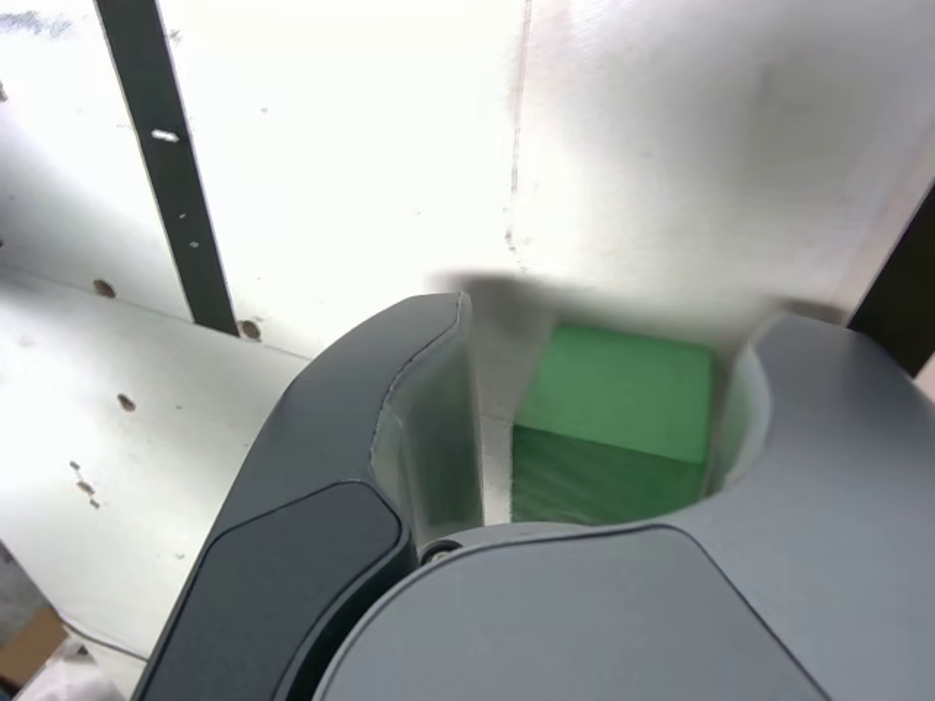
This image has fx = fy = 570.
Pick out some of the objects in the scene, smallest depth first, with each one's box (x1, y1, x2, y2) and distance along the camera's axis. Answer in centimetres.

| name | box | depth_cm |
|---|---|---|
| green block | [514, 327, 713, 463] | 12.4 |
| green block | [513, 426, 704, 524] | 12.5 |

